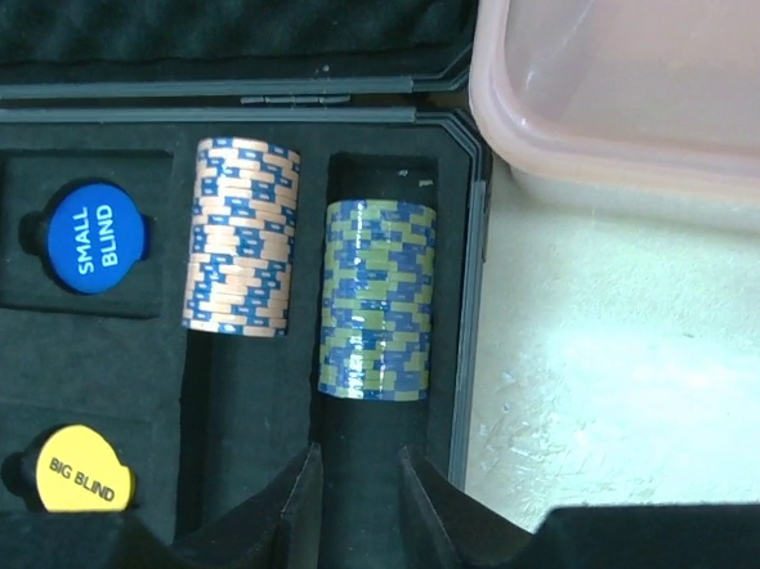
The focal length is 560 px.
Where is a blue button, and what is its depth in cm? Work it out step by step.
Pixel: (98, 224)
Edges: (58, 275), (130, 198)
Size in pixels = sqrt((130 - 58)^2 + (275 - 198)^2) = 105 px
Physical size: about 4.8 cm
Depth = focal length * physical size / size in pixels = 560 * 4.8 / 105 = 25.6 cm
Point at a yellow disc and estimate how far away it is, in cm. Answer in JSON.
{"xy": [83, 476], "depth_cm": 24.4}
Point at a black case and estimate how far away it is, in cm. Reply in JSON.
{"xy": [208, 408], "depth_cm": 22.9}
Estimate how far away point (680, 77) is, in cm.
22.2
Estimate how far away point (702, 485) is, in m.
0.228
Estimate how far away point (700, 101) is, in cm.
22.0
